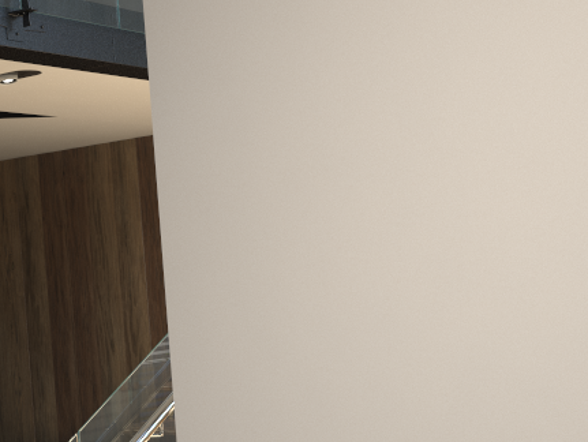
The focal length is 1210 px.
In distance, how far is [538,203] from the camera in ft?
1.76

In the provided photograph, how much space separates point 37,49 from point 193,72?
615 centimetres

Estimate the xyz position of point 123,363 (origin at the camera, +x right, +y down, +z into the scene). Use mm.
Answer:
(-1506, 1265, 10783)

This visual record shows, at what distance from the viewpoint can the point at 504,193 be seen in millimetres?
545

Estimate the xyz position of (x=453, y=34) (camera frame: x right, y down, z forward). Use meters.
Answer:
(0.07, -0.09, 0.56)

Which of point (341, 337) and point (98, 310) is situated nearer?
point (341, 337)

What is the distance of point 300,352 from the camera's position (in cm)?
61

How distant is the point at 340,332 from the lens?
594mm

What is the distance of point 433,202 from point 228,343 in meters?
0.14

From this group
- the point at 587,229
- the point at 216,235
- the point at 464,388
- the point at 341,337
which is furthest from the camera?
the point at 216,235

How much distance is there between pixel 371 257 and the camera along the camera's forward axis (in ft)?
1.91

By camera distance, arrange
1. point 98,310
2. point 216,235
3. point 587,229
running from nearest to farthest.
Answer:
point 587,229
point 216,235
point 98,310

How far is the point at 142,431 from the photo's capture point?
443 centimetres

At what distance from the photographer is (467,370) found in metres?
0.55

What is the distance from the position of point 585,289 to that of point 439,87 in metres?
0.12

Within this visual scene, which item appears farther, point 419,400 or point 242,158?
point 242,158

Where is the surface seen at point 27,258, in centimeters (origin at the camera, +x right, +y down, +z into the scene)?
(-248, 35, 1145)

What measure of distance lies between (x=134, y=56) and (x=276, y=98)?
6.75 m

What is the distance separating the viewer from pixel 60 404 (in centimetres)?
1122

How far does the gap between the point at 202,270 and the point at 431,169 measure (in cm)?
15

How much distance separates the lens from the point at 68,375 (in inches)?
439

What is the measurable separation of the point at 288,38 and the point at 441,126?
0.10 m
